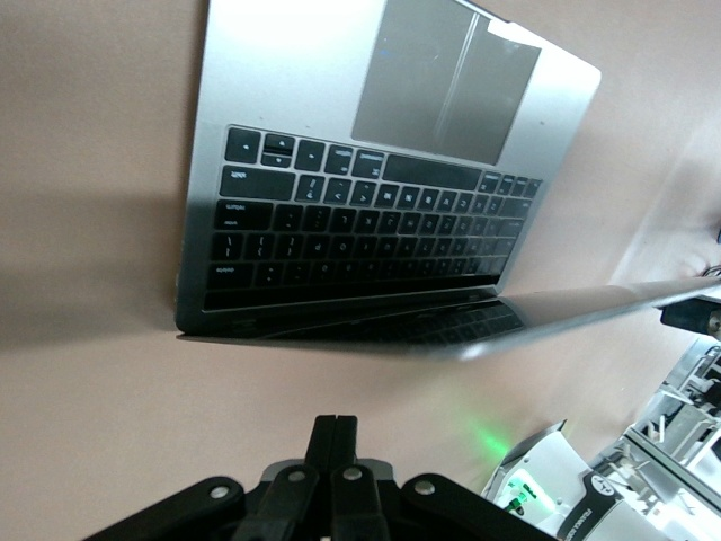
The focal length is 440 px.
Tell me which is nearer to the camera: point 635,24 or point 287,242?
point 287,242

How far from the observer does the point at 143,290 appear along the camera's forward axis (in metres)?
0.230

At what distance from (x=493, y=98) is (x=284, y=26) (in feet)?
0.518

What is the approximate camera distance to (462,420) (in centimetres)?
55.4

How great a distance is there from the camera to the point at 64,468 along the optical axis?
0.845 feet

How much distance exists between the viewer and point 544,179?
0.375m

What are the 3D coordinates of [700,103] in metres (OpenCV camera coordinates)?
(0.374, -0.192, 0.482)

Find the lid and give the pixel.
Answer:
[473,333]

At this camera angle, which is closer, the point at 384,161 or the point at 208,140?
the point at 208,140

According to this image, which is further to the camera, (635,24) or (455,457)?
(455,457)

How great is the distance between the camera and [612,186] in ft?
1.527

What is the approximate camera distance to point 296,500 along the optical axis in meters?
0.106

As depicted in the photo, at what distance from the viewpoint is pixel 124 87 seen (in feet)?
0.594

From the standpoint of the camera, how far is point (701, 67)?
44.3 centimetres

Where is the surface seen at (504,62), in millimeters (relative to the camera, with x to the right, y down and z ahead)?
(92, -140, 284)

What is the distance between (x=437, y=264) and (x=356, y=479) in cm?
25.0

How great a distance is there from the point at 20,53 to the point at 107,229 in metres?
0.075

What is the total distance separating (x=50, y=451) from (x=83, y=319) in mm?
90
